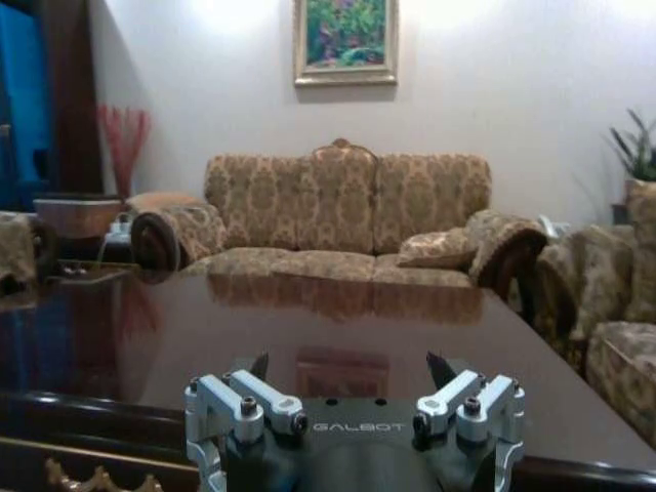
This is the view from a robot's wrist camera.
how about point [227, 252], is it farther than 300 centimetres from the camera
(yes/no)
No
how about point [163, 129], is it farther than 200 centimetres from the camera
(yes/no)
Yes
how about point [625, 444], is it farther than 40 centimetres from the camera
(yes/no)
Yes
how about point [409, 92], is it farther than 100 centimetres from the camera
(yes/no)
Yes
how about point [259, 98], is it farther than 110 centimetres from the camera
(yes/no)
Yes
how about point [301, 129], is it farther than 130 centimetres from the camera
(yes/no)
Yes
